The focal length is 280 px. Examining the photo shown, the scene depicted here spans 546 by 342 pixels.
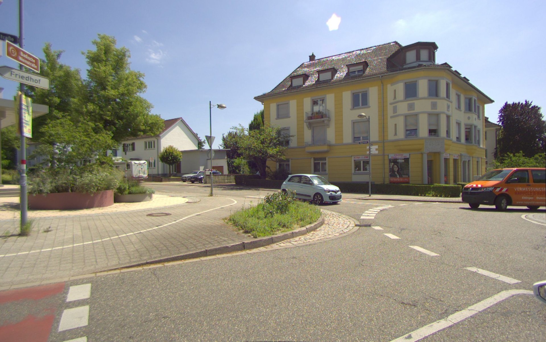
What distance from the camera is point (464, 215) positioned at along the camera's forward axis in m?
10.2

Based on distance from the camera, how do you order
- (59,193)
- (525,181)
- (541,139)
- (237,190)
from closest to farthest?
(59,193)
(525,181)
(237,190)
(541,139)

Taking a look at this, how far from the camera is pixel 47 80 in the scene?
6.55 meters

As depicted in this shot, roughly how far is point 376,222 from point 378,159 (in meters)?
20.4

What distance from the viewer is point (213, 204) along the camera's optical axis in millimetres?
11851

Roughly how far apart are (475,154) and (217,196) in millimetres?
35635

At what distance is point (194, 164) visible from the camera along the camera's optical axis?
42.2 m

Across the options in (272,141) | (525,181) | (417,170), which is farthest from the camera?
(272,141)

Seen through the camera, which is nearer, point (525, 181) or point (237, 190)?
point (525, 181)

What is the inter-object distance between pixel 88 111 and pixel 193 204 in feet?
56.2

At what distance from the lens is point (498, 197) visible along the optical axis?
1261 centimetres

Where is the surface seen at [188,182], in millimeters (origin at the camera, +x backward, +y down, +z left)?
(-31088, 1029, 9620)

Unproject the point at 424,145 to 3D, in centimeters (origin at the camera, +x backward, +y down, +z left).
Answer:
(-2583, -242, -1379)

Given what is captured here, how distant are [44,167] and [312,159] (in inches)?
997

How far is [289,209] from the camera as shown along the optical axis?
348 inches

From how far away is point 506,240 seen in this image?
6.30 meters

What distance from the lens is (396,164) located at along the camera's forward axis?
27.6 meters

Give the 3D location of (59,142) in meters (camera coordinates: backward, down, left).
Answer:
(-11.47, -1.22, 8.84)

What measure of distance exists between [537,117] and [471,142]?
73.6 ft

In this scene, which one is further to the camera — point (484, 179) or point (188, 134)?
point (188, 134)

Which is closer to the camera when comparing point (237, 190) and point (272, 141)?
point (237, 190)

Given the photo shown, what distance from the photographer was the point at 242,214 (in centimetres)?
770

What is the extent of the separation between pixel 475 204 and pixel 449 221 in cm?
703
